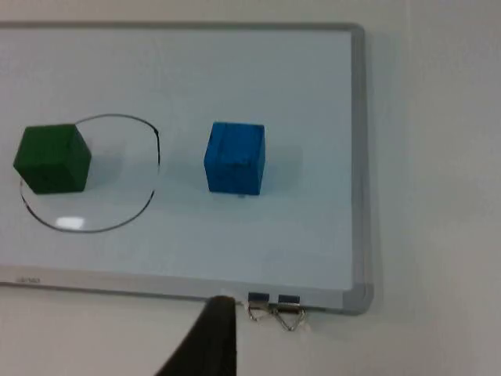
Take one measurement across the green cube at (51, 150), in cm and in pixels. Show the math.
Physical size ≈ 6.4 cm
Edge pixels: (50, 125), (54, 193)
Size in pixels = √((54 - 50)² + (193 - 125)²) = 68 px
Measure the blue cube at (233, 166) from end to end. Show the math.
Physical size ≈ 6.4 cm
Edge pixels: (232, 192), (237, 124)
Size in pixels = √((237 - 232)² + (192 - 124)²) = 68 px
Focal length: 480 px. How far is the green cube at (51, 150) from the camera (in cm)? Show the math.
Distance = focal length · physical size / size in pixels = 480 · 6.4 / 68 = 45.2 cm
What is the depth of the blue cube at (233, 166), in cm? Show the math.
Distance = focal length · physical size / size in pixels = 480 · 6.4 / 68 = 45.2 cm
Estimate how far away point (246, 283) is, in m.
0.40
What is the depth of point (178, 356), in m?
0.09
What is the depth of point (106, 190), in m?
0.47
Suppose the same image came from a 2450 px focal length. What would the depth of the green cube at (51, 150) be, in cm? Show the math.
Distance = focal length · physical size / size in pixels = 2450 · 6.4 / 68 = 230.6 cm
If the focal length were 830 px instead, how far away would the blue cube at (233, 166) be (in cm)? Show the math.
Distance = focal length · physical size / size in pixels = 830 · 6.4 / 68 = 78.1 cm
